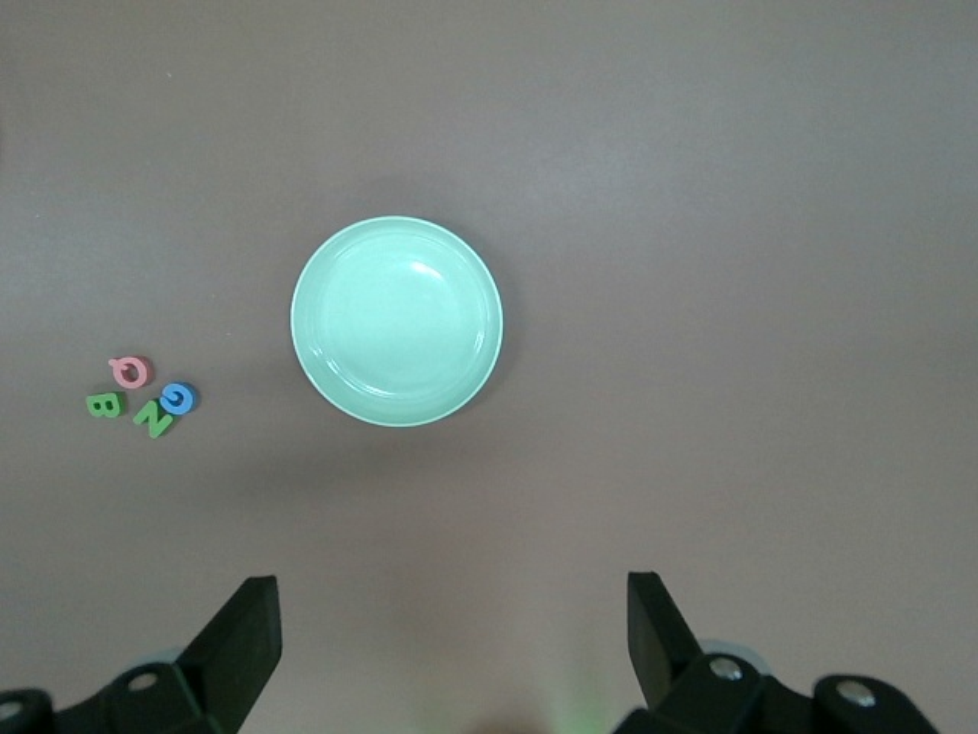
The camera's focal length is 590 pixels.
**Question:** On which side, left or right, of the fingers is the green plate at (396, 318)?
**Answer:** Left

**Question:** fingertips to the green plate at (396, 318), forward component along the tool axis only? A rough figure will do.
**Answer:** About 0.42 m

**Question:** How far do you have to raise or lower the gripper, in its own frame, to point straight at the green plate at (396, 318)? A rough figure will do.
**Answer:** Up 0.06 m

